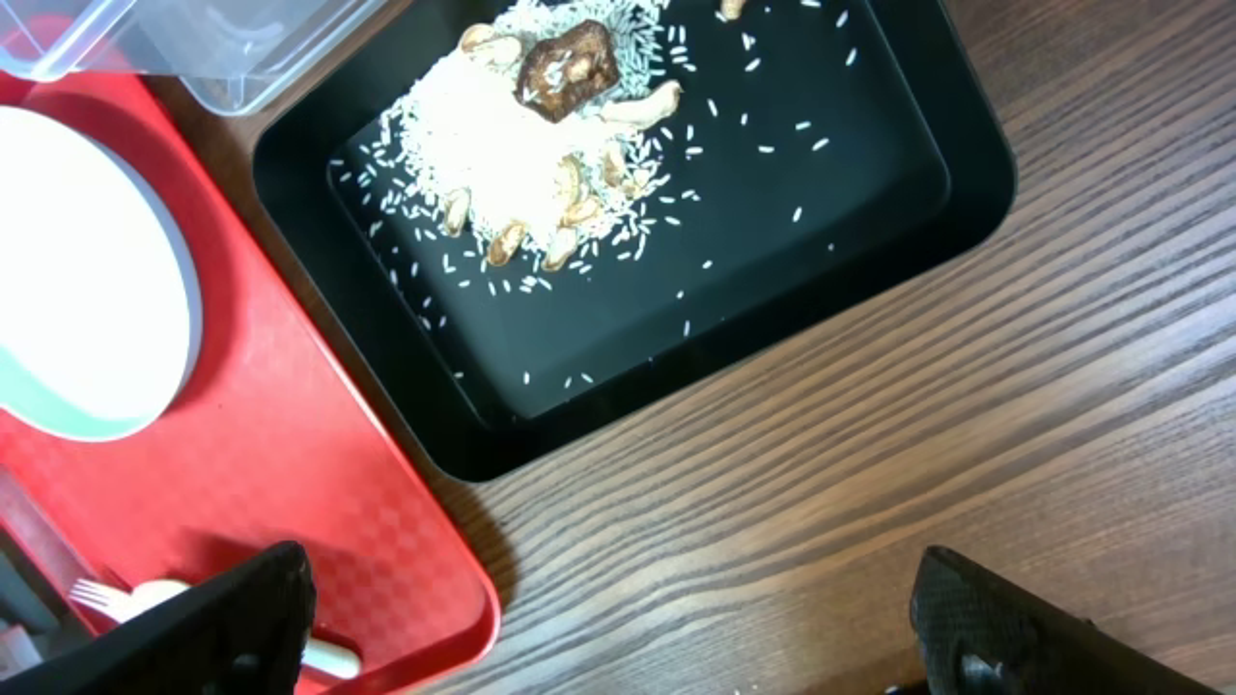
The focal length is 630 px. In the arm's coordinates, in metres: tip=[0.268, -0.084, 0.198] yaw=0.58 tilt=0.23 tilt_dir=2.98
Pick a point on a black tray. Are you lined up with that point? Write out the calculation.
Black tray: pixel (902, 192)
Spot straight below the gripper: (691, 304)
Error right in the picture ≈ 0.085 m
Error up in the picture ≈ 0.052 m
Picture right, in the arm's axes = (cos(yaw), sin(yaw)) = (cos(0.58), sin(0.58)) = (0.836, 0.548)
Picture up, in the arm's axes = (-sin(yaw), cos(yaw)) = (-0.548, 0.836)
Move = error right * picture right + error up * picture up = 0.085 * (0.836, 0.548) + 0.052 * (-0.548, 0.836) = (0.043, 0.090) m
Target = tip + move = (0.268, -0.084) + (0.043, 0.090) = (0.311, 0.006) m
Distance to move = sqrt(0.043^2 + 0.090^2) = 0.100 m
Lined up (within 0.02 m)? 0.100 >= 0.02, so no
